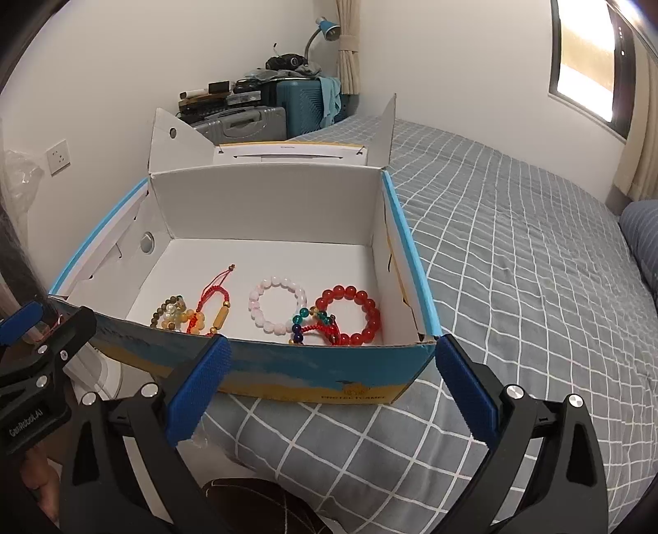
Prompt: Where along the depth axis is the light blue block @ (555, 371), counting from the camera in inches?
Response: I'd need a view that shows the light blue block, and this one doesn't.

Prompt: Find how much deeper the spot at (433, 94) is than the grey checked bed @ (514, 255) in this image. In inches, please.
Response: 21.9 in.

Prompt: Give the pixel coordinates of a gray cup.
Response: There isn't a gray cup in this view.

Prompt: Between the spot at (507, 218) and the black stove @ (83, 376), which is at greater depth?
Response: I don't see any black stove in this image.

